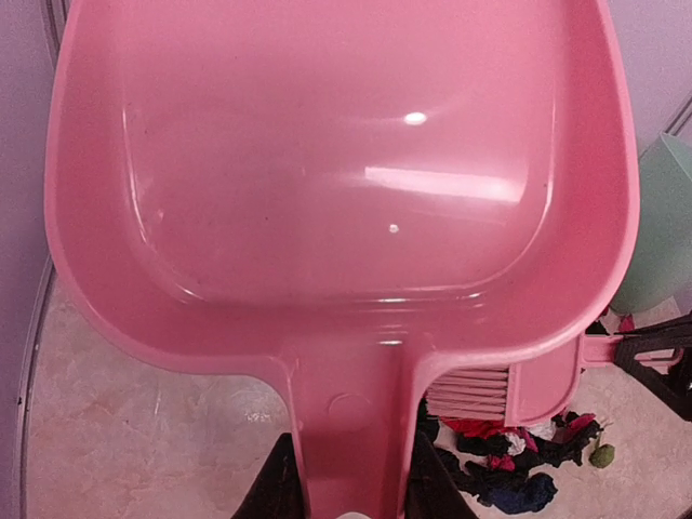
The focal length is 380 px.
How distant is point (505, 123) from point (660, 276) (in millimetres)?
566

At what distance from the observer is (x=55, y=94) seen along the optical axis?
0.066 metres

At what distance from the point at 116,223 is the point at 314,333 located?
0.059 meters

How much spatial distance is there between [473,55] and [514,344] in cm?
7.7

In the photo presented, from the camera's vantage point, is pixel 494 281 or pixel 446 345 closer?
pixel 446 345

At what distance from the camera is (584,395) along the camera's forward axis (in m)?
0.448

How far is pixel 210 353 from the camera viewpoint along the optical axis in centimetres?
7.0

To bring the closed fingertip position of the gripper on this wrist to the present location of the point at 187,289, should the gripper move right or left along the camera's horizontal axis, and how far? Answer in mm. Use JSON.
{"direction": "left", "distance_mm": 43}

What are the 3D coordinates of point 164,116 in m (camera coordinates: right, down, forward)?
(-0.050, -0.039, 0.092)

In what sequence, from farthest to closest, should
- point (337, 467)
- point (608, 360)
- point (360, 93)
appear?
point (608, 360) > point (360, 93) > point (337, 467)

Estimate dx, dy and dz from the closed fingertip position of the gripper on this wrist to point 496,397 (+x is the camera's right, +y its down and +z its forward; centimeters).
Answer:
(10.6, 4.8, 15.4)

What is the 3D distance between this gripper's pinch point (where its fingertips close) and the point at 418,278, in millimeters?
49

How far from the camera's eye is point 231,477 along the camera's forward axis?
31.9 centimetres

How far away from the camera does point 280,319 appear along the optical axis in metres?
0.087

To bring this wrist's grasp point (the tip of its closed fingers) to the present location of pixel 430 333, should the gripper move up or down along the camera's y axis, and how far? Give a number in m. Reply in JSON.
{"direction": "up", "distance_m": 0.035}

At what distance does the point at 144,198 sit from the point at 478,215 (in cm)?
9.0

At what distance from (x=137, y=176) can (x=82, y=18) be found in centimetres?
4.8

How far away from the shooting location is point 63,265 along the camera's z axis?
2.61 inches

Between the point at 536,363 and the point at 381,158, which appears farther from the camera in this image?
the point at 536,363

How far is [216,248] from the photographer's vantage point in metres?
0.095

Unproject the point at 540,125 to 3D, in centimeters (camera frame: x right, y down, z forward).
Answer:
(5.4, -3.8, 9.4)

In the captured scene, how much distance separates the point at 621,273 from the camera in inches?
2.83

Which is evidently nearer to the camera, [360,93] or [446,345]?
[446,345]

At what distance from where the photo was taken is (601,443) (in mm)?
408

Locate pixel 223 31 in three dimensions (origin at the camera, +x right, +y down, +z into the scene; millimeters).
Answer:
(-34, -63, 89)

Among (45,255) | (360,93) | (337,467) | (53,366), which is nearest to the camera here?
(337,467)

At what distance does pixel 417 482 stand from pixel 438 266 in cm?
5.3
